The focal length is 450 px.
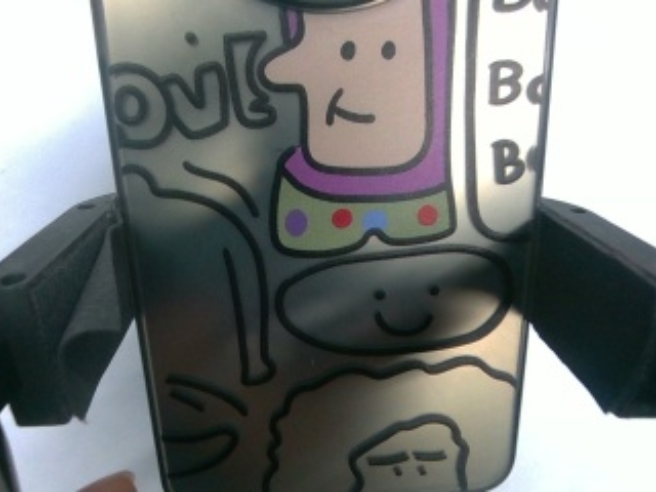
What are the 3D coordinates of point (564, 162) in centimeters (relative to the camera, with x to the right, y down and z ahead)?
(8.2, -2.9, 15.9)

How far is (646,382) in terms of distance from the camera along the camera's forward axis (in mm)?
71

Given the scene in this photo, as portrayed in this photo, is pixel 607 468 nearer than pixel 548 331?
No

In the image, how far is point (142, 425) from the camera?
0.12 m

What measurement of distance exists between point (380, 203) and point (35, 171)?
0.11 m

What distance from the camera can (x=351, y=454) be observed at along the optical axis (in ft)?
0.28

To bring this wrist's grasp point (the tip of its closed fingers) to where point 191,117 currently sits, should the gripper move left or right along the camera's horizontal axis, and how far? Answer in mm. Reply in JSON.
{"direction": "left", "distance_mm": 21}

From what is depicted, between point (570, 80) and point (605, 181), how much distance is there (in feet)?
0.13

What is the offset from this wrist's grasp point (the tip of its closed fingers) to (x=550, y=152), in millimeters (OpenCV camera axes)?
(78, -28, 50)

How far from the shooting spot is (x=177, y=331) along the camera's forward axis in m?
0.08

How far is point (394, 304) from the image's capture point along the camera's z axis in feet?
0.26

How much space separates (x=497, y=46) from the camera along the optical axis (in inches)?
2.77

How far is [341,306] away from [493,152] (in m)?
0.04

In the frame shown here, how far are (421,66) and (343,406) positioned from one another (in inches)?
2.39

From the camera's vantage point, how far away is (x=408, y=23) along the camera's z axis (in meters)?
0.07

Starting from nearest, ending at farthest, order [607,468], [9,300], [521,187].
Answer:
[9,300], [521,187], [607,468]

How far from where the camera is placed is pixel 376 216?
0.248 feet

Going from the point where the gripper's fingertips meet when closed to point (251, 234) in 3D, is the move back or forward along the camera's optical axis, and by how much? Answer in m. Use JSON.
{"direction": "back", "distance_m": 0.034}

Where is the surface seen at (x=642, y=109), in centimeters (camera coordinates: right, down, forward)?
(11.6, -5.0, 16.8)

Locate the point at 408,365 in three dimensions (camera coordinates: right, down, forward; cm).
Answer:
(1.5, 2.2, 8.3)

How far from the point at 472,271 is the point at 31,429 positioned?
12.1 cm

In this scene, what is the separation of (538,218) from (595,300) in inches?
0.66

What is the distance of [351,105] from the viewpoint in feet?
0.23

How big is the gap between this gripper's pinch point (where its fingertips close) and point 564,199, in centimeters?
9.6

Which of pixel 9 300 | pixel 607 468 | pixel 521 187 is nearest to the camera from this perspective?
pixel 9 300

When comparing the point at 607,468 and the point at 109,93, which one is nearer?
the point at 109,93
